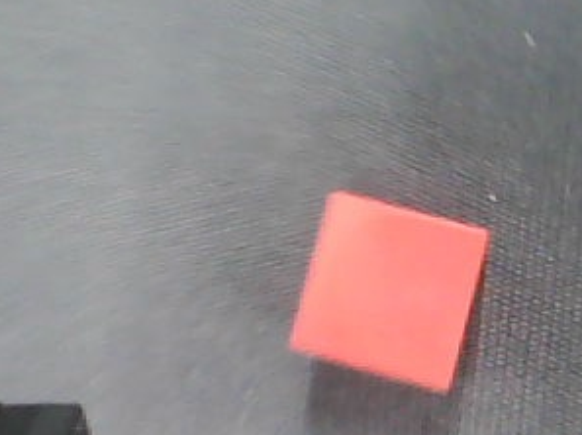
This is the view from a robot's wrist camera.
grip width for the small bright-red magnetic block: 4 centimeters
